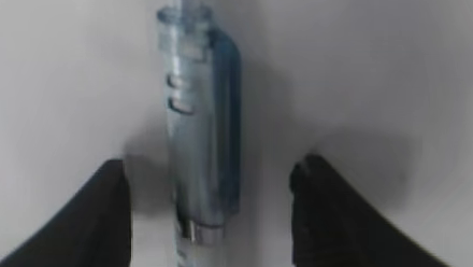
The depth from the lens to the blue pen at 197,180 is 10.9 cm.
